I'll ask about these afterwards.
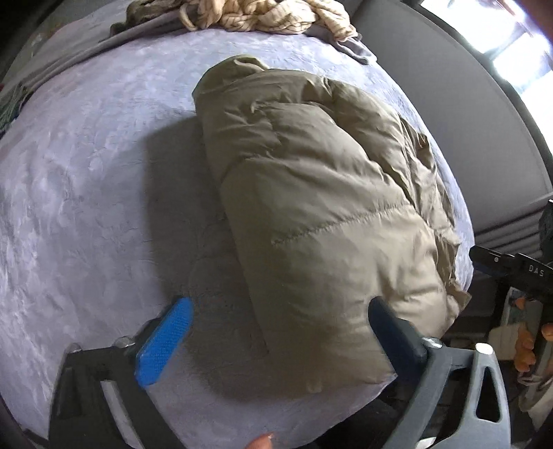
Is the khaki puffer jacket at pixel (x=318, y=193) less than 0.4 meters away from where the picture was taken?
Yes

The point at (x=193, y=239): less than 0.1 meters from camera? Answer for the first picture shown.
No

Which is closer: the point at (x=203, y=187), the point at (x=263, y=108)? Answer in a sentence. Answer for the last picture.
Out of the point at (x=203, y=187) and the point at (x=263, y=108), closest to the camera is the point at (x=263, y=108).

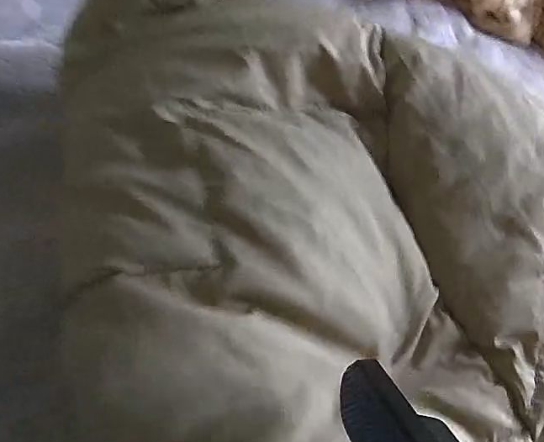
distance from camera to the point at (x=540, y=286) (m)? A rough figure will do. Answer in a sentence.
The depth at the point at (x=540, y=286) is 0.15 meters.

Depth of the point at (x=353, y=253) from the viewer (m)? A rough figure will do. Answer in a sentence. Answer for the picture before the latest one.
From the lens, the point at (x=353, y=253) is about 0.14 meters away.

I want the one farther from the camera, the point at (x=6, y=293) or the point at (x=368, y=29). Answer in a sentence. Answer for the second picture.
From the camera's viewpoint, the farther of the point at (x=6, y=293) and the point at (x=368, y=29) is the point at (x=6, y=293).

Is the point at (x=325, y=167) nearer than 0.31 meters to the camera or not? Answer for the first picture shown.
Yes

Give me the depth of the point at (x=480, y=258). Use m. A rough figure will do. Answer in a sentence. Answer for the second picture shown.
The z-distance from the camera to the point at (x=480, y=258) is 0.15 meters.

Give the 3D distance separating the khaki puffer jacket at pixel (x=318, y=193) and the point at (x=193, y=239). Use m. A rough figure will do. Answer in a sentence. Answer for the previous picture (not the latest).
The point at (x=193, y=239) lies at a distance from the khaki puffer jacket at pixel (x=318, y=193) of about 0.14 meters.

